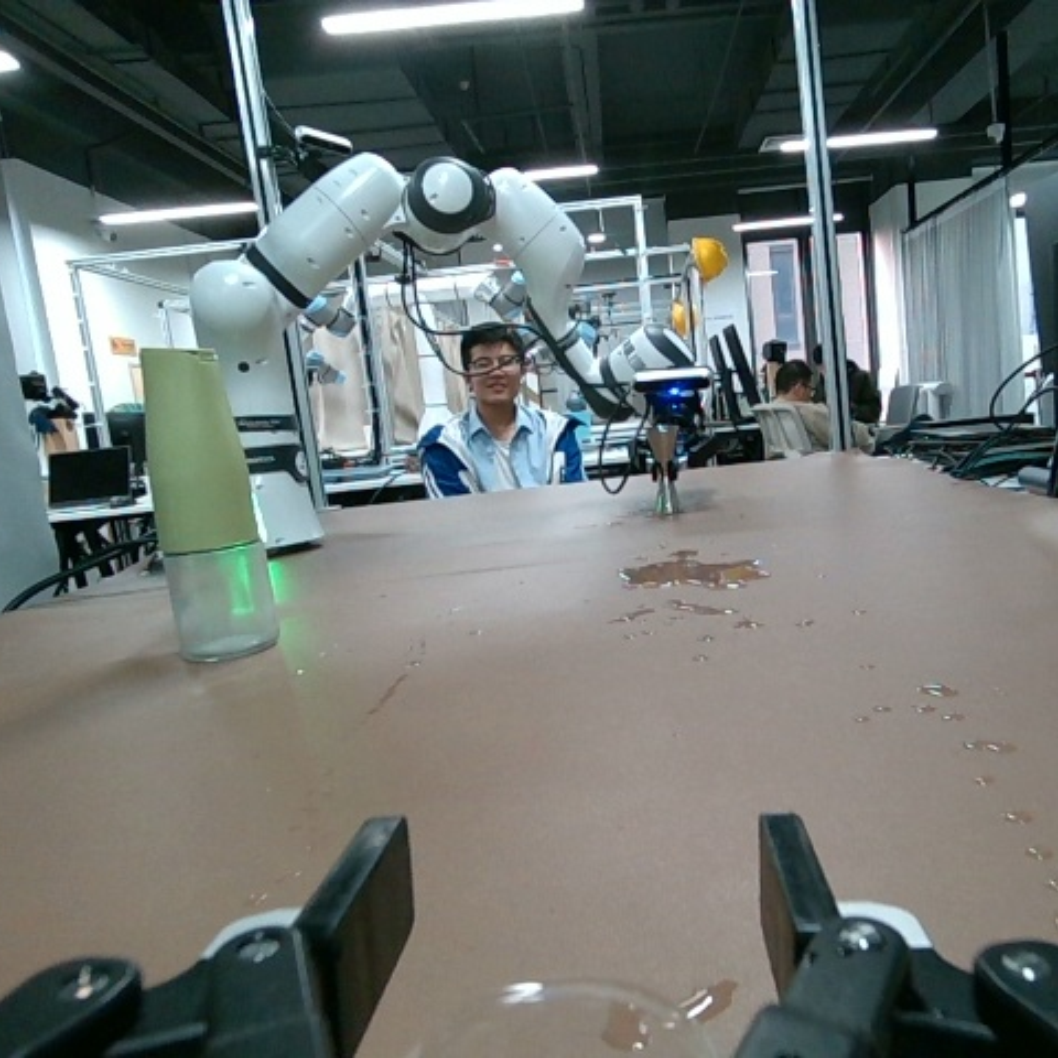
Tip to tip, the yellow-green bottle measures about two hundred twenty-eight millimetres.
